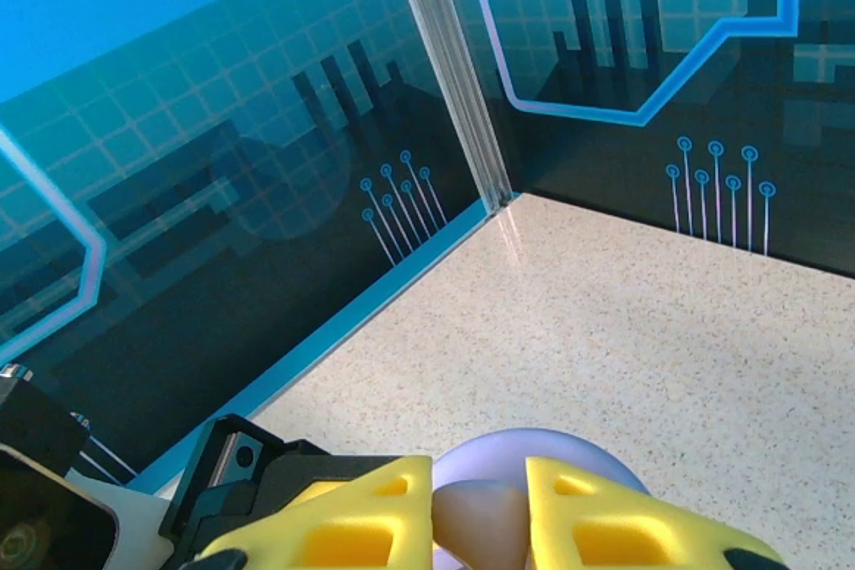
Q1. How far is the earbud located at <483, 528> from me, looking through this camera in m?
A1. 0.081

